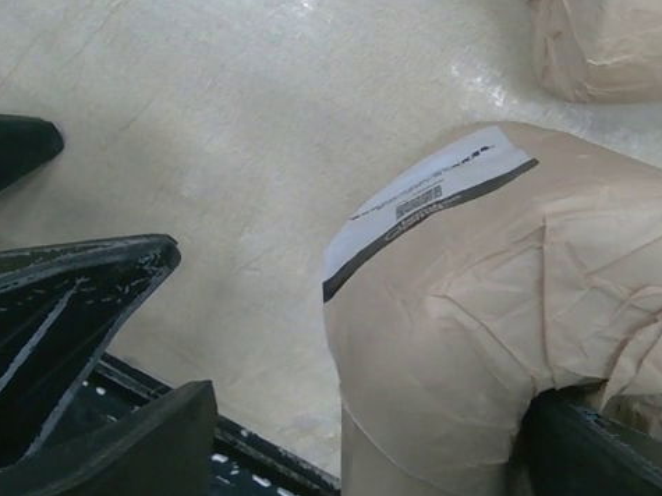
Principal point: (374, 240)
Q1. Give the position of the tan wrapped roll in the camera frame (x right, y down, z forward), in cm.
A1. (3.1, 1.1, 10.5)

